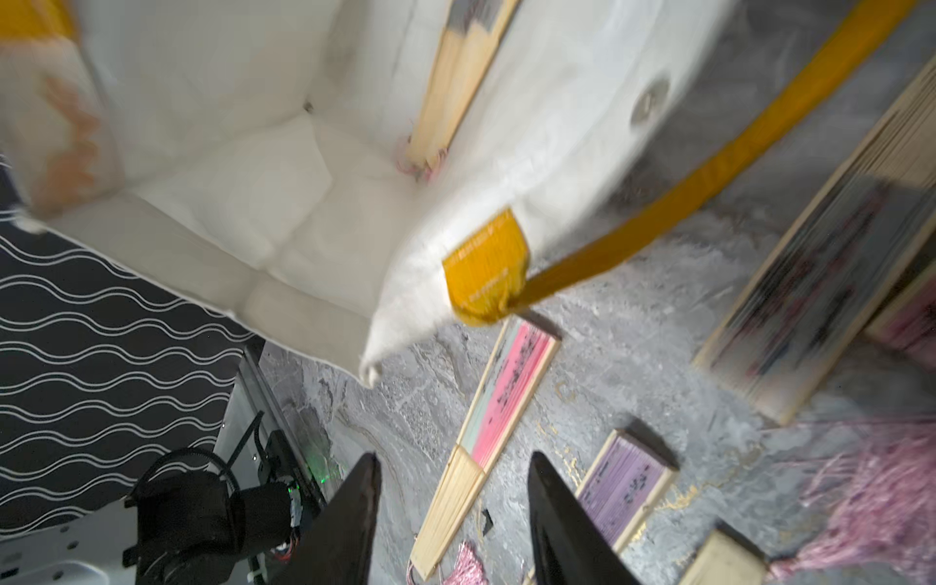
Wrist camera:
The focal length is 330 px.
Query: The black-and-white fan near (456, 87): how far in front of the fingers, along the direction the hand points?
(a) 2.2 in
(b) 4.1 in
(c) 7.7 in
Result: c
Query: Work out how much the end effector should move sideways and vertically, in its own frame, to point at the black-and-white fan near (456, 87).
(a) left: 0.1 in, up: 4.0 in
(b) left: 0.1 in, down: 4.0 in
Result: a
